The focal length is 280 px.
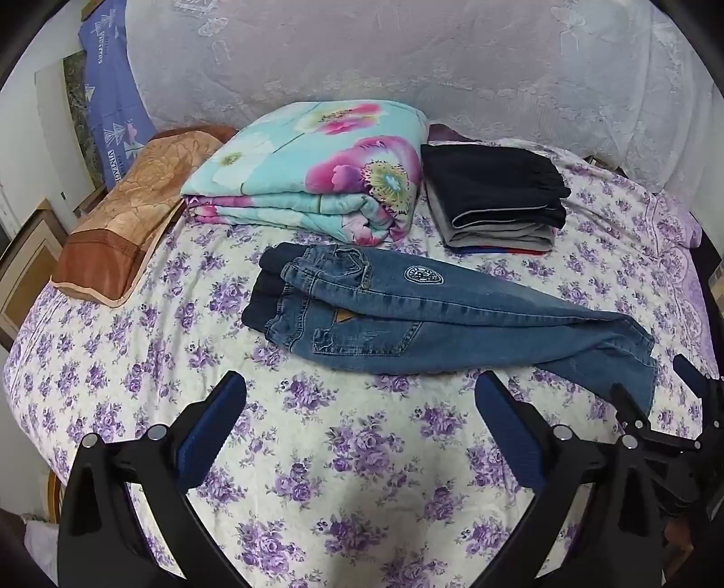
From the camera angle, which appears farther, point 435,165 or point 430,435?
point 435,165

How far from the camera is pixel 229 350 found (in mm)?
321

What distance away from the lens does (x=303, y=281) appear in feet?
1.009

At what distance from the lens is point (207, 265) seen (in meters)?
0.407

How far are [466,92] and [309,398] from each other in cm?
72.3

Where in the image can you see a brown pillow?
[122, 222]

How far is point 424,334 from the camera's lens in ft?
1.006

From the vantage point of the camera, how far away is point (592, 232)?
0.463 metres

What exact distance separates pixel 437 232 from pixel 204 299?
0.394m

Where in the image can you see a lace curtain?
(407, 59)

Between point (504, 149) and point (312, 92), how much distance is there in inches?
19.61

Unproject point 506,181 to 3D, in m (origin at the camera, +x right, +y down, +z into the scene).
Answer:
(0.246, -0.194, 0.393)

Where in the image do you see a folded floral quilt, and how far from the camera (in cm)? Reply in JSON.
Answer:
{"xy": [317, 181], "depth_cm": 38.3}

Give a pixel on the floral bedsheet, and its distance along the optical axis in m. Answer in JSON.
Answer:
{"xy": [340, 452], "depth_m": 0.250}

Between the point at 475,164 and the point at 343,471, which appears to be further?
the point at 475,164

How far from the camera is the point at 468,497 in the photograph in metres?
0.220

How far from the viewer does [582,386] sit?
28.0 cm

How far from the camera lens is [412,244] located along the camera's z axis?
1.394ft

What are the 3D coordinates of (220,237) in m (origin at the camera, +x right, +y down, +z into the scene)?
(-0.245, -0.105, 0.442)

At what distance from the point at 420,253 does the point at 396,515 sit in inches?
14.05

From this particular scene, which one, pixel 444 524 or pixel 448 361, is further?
pixel 448 361
